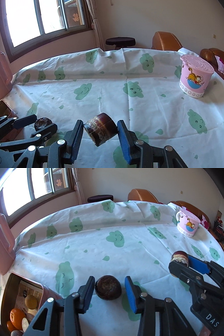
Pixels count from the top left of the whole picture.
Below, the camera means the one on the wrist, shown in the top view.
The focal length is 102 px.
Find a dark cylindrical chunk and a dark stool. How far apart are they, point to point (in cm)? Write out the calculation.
Dark cylindrical chunk: pixel (100, 130), depth ≈ 10.5 cm
Dark stool: pixel (120, 41), depth ≈ 164.9 cm
Offset in the image plane ≈ 112.1 cm
Depth offset = 164.9 − 10.5 = 154.4 cm
Straight-line distance = √(offset in the image plane² + depth offset²) = √(112.1² + 154.4²) = 190.8 cm
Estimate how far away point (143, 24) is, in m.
1.616
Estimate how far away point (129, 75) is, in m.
0.275
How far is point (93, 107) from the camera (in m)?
0.205
